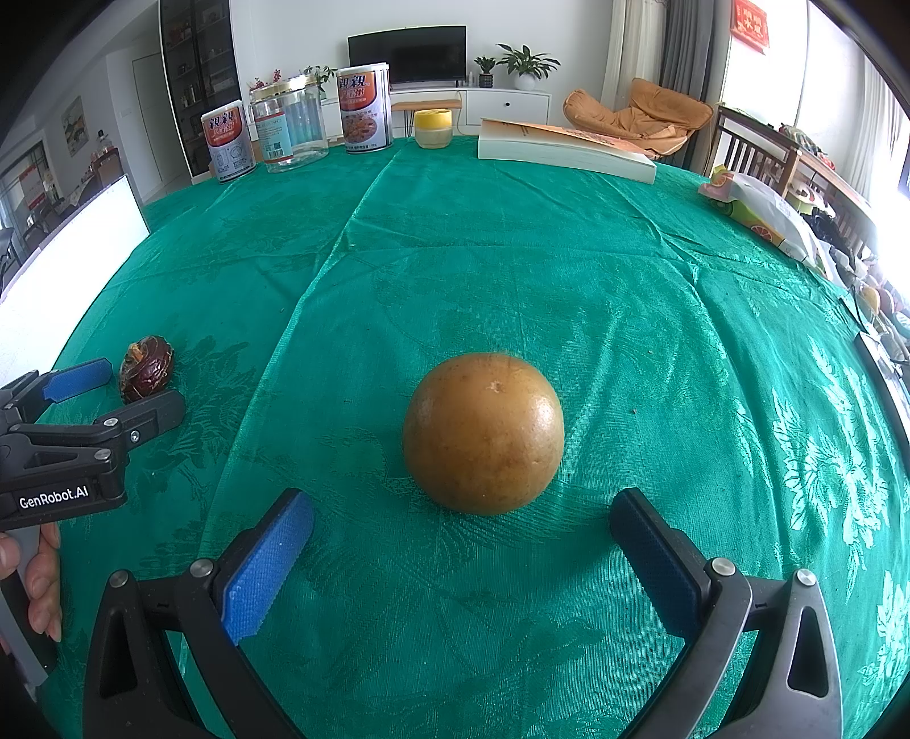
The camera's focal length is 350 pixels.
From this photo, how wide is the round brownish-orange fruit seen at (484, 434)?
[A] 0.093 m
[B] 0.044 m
B
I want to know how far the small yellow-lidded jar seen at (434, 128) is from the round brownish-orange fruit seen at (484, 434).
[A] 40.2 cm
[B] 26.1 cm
A
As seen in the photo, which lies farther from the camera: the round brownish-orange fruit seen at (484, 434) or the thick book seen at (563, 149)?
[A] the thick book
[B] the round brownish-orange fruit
A
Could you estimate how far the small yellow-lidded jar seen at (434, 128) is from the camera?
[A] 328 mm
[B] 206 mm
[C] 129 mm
A
